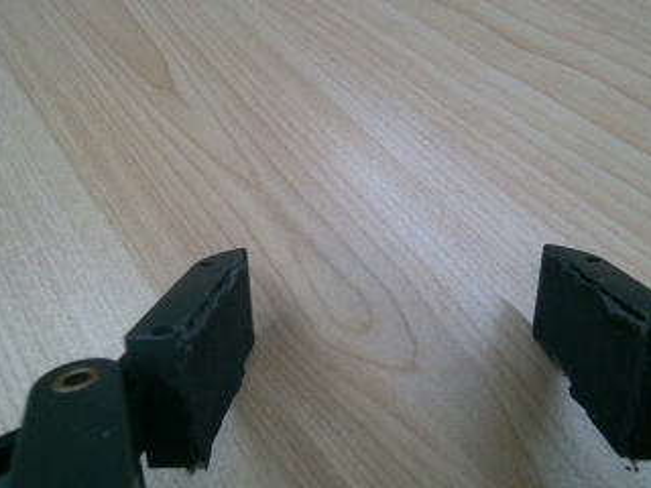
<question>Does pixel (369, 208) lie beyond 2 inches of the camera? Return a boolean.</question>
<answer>True</answer>
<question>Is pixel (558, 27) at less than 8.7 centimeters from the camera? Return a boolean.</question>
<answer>False</answer>
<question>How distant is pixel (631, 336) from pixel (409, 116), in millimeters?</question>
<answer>98 millimeters.</answer>
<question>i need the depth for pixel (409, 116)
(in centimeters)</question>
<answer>14.0 centimeters.</answer>
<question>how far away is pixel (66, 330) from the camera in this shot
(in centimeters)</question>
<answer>11.2 centimeters.</answer>
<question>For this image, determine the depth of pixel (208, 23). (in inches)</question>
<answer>6.7 inches.</answer>
